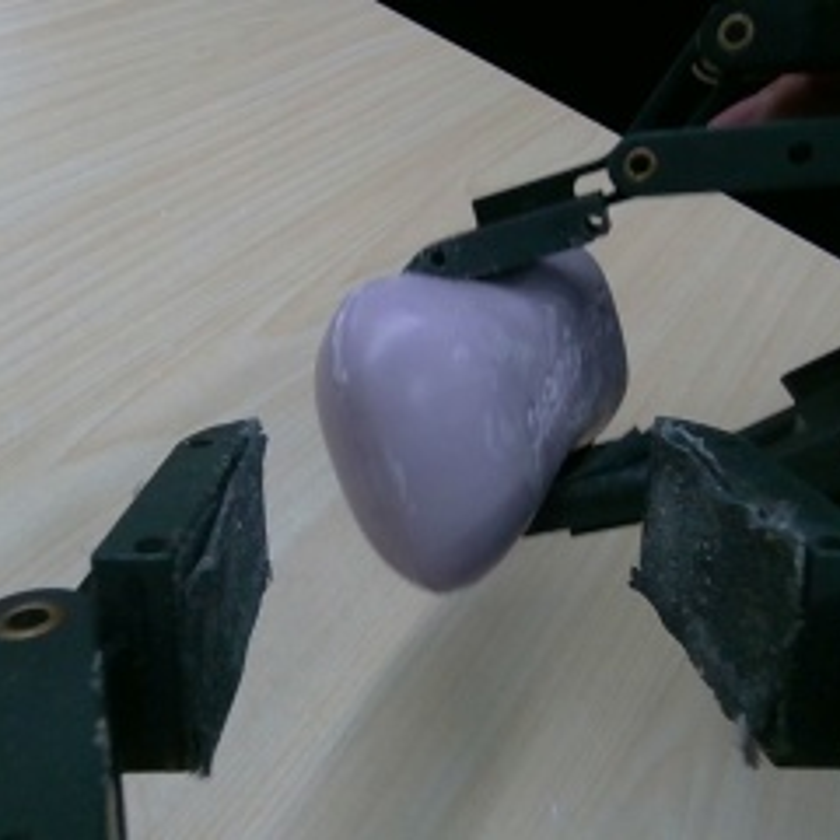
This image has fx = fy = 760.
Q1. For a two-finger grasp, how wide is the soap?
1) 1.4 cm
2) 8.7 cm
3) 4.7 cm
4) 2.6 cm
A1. 3) 4.7 cm

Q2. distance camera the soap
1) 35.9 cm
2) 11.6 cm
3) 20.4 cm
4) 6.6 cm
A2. 2) 11.6 cm

